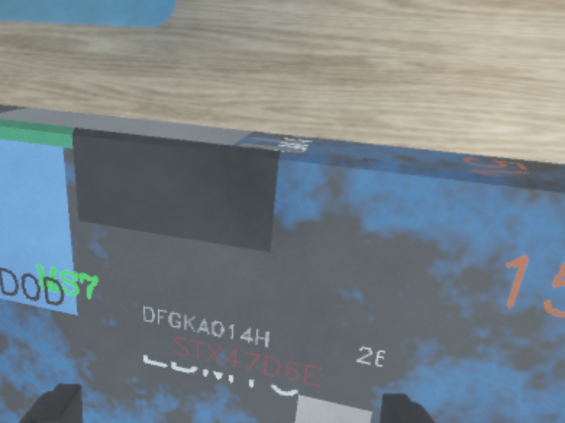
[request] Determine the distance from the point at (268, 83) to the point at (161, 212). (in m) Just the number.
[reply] 0.624
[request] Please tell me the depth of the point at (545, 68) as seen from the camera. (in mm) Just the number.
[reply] 688
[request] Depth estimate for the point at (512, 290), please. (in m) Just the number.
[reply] 0.146
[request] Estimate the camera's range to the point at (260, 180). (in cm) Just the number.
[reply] 15.0
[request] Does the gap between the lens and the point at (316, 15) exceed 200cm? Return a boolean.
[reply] False
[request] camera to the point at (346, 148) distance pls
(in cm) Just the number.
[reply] 15.9
